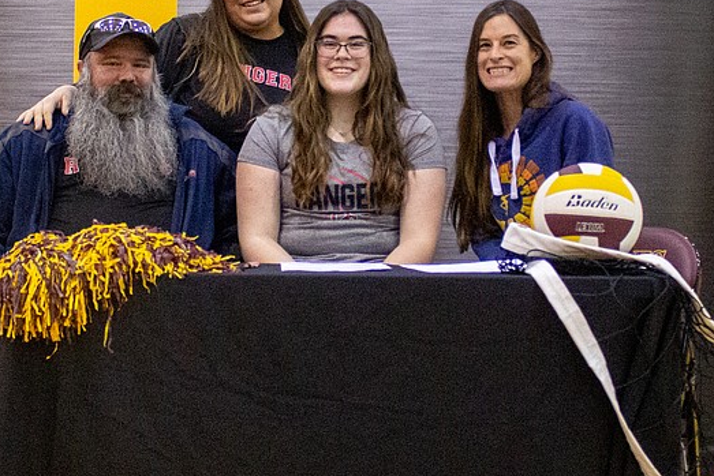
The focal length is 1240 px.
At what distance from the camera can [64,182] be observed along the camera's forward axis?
2.82m

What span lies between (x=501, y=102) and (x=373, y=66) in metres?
0.46

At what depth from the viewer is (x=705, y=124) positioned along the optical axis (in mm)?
3708

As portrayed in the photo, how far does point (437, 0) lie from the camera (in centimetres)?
371

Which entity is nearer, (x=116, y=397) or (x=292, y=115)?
(x=116, y=397)

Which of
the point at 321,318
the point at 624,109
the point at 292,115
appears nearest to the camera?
the point at 321,318

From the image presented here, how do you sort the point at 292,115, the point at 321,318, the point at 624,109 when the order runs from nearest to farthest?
the point at 321,318 < the point at 292,115 < the point at 624,109

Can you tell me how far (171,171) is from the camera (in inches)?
110

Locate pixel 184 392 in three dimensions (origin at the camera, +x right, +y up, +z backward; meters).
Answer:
(-0.30, -0.27, -2.17)

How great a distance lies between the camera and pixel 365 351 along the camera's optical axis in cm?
216

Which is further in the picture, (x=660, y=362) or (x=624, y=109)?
(x=624, y=109)

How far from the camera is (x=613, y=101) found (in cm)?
370

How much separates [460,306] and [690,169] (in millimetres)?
1783

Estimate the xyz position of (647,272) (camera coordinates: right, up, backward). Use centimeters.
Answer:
(52, -6, -222)

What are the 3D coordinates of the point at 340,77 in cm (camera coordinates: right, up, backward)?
(-4, 35, -271)

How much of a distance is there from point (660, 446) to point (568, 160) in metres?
0.92

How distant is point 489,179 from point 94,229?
1107 millimetres

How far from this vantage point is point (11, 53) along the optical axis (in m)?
3.70

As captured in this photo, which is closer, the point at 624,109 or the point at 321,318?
the point at 321,318

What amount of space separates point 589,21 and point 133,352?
2.06 metres

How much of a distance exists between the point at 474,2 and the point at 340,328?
181 centimetres

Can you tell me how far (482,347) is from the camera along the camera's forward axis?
216 centimetres

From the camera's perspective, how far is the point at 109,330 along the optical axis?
85.7 inches
